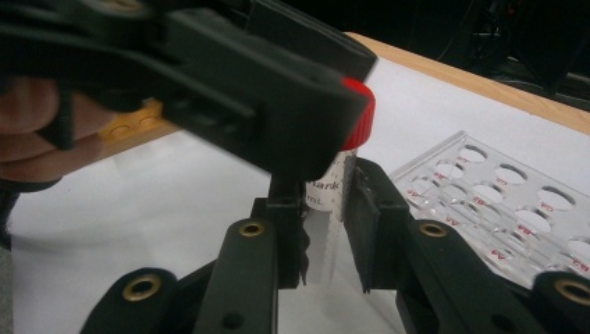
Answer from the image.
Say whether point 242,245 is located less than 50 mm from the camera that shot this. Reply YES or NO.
NO
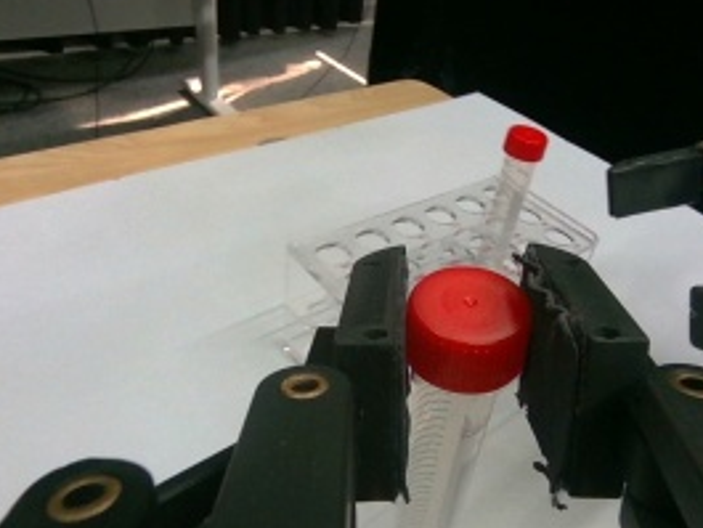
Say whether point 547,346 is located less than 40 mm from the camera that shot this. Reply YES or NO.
NO
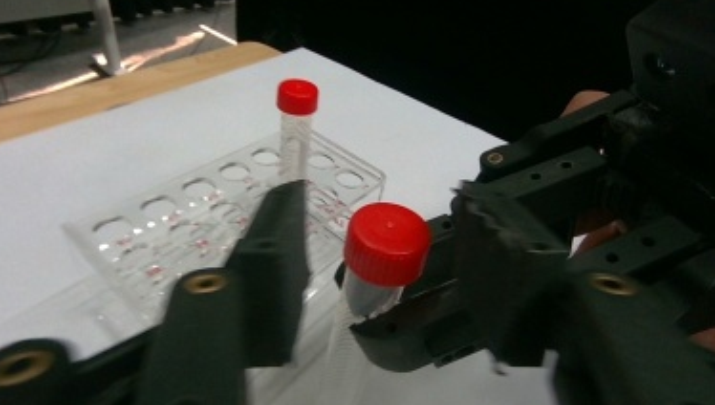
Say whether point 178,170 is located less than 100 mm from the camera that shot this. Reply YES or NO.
NO
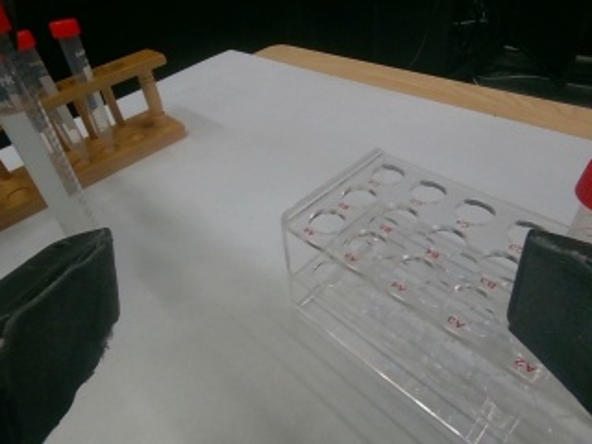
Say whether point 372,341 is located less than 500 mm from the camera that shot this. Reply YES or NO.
YES
